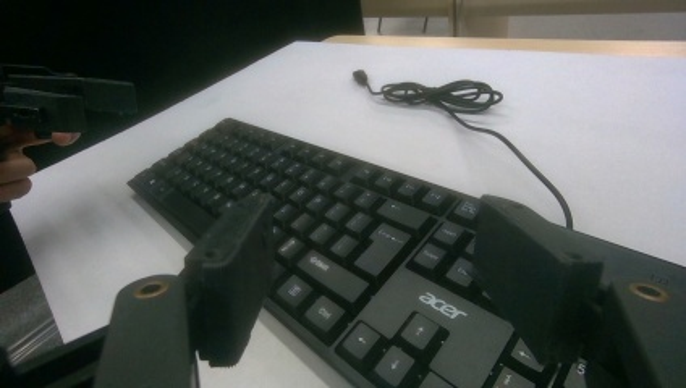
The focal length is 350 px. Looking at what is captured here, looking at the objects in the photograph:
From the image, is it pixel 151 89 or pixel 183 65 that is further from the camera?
pixel 183 65

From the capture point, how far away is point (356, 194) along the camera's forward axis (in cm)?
24.0

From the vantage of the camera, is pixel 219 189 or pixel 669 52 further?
pixel 669 52

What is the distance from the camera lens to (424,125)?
33.0 cm

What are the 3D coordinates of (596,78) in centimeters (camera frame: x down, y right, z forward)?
(-10.8, 23.7, 32.6)

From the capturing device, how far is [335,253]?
0.204 meters

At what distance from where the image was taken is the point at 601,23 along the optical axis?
1.199 metres

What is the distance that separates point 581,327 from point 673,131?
0.275 meters

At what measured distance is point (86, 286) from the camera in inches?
10.29

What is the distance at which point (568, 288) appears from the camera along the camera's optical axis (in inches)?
2.24

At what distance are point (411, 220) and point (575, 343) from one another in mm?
147

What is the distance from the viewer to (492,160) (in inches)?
10.58

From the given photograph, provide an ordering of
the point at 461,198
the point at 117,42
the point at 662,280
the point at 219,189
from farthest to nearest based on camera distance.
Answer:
the point at 117,42 > the point at 219,189 > the point at 461,198 > the point at 662,280

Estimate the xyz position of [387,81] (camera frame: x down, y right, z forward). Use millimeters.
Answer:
(-137, 55, 429)

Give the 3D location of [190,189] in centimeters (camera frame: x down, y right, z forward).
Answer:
(-0.3, -12.9, 29.8)

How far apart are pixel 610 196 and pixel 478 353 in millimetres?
144

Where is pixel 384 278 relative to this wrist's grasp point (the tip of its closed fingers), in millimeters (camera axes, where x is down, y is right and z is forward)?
(39, 13, 74)

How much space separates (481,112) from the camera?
32.5 centimetres

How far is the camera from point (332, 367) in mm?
162

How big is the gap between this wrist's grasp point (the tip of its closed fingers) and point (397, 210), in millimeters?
108

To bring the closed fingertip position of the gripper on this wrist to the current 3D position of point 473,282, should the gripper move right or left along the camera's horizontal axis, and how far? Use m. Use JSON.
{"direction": "right", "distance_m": 0.055}

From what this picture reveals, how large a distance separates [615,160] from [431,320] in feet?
0.603

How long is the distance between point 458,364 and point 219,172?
242mm

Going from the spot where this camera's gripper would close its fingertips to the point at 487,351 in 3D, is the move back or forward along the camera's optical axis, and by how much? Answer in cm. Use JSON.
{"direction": "forward", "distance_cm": 3.4}

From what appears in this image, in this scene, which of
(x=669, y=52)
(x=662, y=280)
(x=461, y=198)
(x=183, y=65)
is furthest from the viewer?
(x=183, y=65)

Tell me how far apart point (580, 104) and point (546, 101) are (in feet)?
0.088

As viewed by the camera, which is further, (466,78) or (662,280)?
(466,78)
